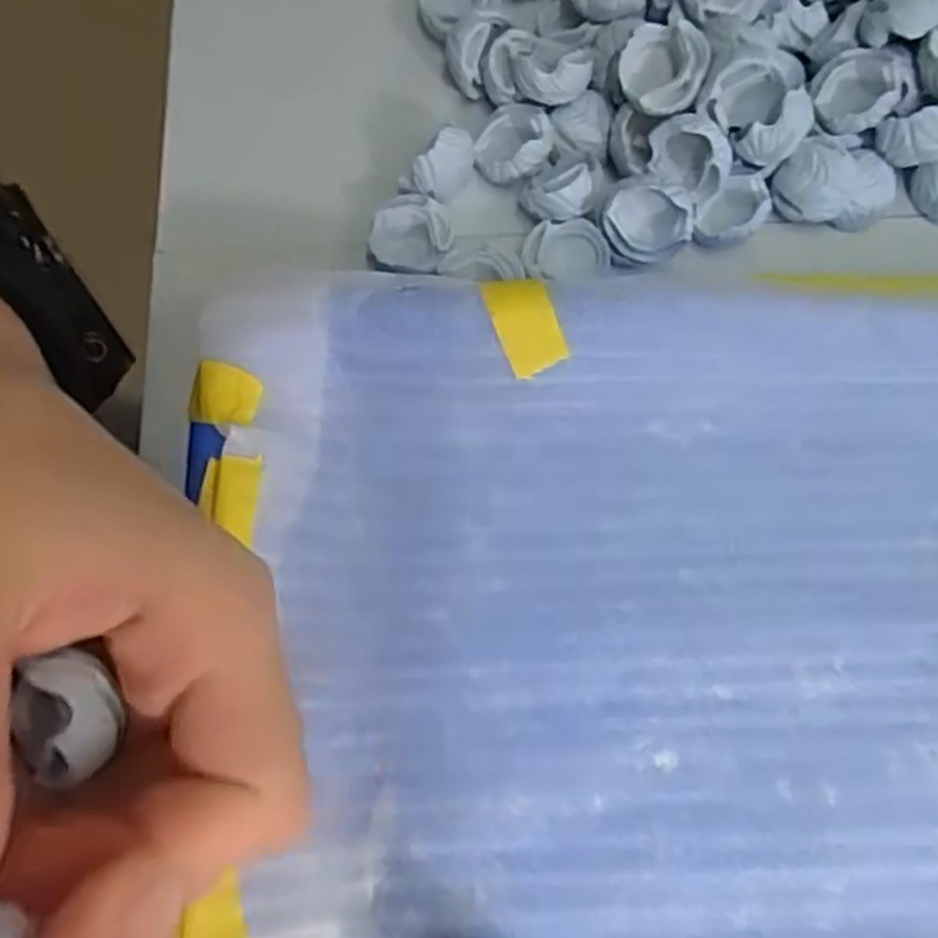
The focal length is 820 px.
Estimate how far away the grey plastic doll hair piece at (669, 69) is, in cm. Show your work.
Opposite edges: (659, 24), (659, 118)
Physical size ≈ 2.6 cm
Size in the image = 118 − 24 = 94 px
Distance from the camera = focal length × physical size / size in the image = 820 × 2.6 / 94 = 22.7 cm
